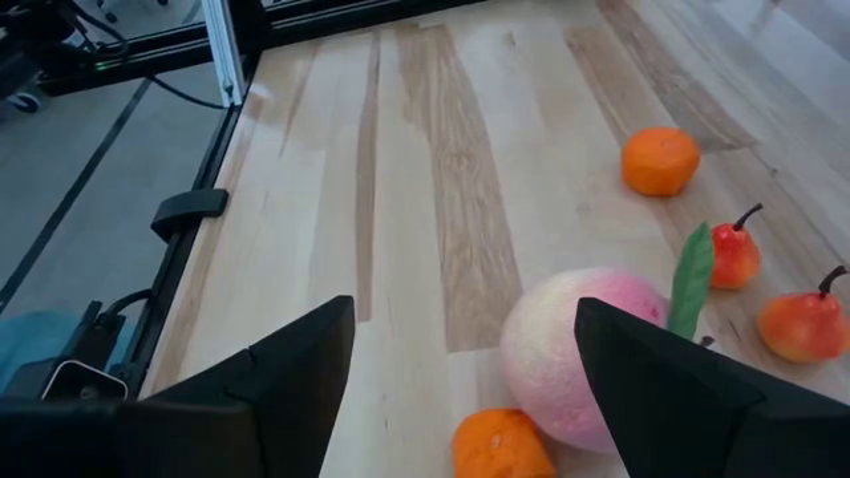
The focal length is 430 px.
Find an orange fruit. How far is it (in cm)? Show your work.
Pixel: (659, 152)
Endpoints: (660, 126), (660, 195)
Size in pixels = 195 - 126 = 69 px
Real size ~ 4.2 cm
Depth = focal length * real size / size in pixels = 430 * 4.2 / 69 = 26.2 cm
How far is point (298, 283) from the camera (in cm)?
28.0
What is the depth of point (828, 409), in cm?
5.7
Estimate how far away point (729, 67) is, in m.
0.332
